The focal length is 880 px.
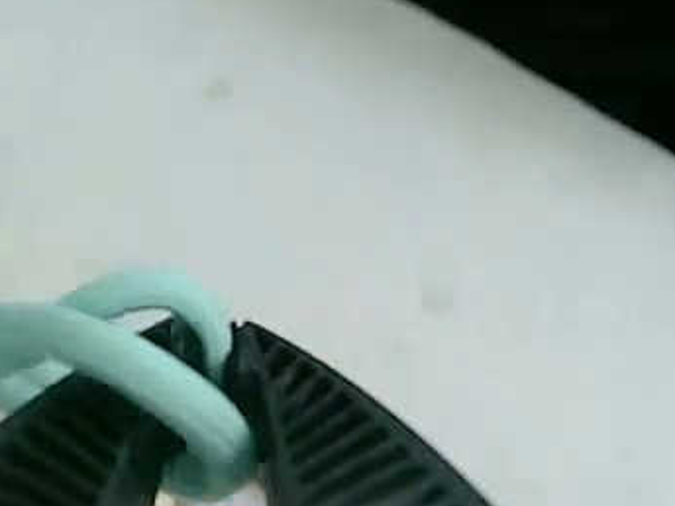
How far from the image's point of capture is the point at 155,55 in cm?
39.9

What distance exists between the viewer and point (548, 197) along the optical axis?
436 mm

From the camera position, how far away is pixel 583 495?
38.3 cm

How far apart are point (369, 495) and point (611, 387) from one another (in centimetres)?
33.1

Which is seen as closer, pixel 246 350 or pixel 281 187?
pixel 246 350

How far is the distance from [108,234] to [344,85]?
138mm

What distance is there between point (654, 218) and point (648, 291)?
40 mm

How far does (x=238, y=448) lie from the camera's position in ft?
0.382

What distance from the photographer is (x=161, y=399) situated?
0.113 metres

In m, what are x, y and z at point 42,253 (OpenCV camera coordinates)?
(-0.119, 0.001, 0.350)

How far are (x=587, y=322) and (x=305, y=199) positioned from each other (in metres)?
0.140

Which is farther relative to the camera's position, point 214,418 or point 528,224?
point 528,224

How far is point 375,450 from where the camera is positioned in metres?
0.106

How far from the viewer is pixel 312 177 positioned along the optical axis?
40.1cm

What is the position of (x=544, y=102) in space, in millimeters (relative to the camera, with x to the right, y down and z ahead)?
(105, -77, 458)

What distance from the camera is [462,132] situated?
1.426ft

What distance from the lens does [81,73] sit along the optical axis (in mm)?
385

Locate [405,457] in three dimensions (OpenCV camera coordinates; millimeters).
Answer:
(8, 23, 105)

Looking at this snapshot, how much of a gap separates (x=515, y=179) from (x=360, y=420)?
337mm

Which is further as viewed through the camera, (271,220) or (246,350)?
(271,220)

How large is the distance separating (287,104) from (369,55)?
0.054m
